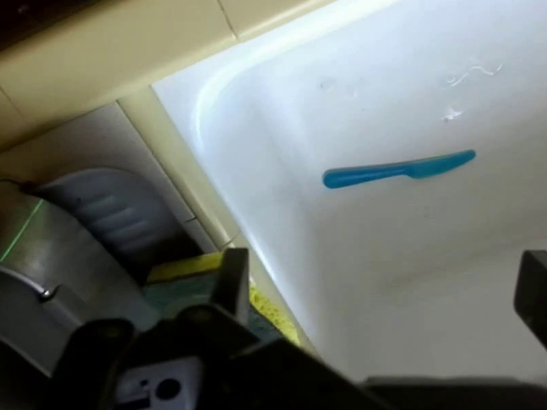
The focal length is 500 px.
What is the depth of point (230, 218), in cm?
41.7
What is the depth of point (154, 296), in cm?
34.9
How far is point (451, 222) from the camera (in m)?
0.611
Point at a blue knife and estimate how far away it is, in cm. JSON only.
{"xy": [398, 170], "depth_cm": 56.7}
